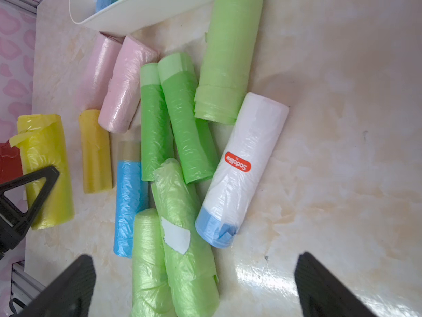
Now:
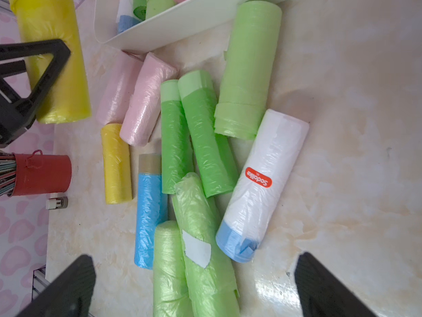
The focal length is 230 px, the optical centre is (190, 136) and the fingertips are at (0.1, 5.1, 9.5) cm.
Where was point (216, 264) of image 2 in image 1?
[195, 250]
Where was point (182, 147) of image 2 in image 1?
[162, 133]
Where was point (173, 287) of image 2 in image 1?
[153, 275]
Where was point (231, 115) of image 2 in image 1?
[211, 98]
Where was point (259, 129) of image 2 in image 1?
[240, 113]
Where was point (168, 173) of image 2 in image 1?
[148, 160]
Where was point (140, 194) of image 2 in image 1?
[119, 182]
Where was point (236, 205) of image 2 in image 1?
[215, 190]
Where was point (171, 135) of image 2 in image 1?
[151, 120]
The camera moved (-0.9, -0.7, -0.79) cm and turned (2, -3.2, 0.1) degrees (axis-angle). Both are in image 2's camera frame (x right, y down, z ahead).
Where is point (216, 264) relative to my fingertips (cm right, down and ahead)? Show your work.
Same point in image 1: (195, 250)
Lens distortion: small
Without the rotation = (195, 250) rotated by (-2, 3.2, -0.1) degrees = (208, 261)
Shift in x = 208 - 216 = -8 px, too small to triangulate
Estimated depth ≈ 24.8 cm
Right of the camera ≈ 2.9 cm
Down from the camera ≈ 12.8 cm
Offset = (right, down, depth) - fingertips = (2.9, 12.8, 24.8) - (0.1, 5.1, 9.5) = (2.8, 7.7, 15.3) cm
Would the fingertips close on that exact spot? no
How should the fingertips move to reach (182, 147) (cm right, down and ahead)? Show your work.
Same point in image 1: (162, 133)
Lens distortion: small
Without the rotation = (162, 133) rotated by (-2, 3.2, -0.1) degrees = (175, 141)
Shift in x = 175 - 182 = -7 px, too small to triangulate
Estimated depth ≈ 30.6 cm
Right of the camera = (x - centre x) * depth / focal length = (182 - 190) * 30.6 / 230 = -1.1 cm
Down from the camera = (y - centre y) * depth / focal length = (147 - 136) * 30.6 / 230 = 1.5 cm
Offset = (right, down, depth) - fingertips = (-1.1, 1.5, 30.6) - (0.1, 5.1, 9.5) = (-1.2, -3.6, 21.1) cm
Would the fingertips close on that exact spot? no
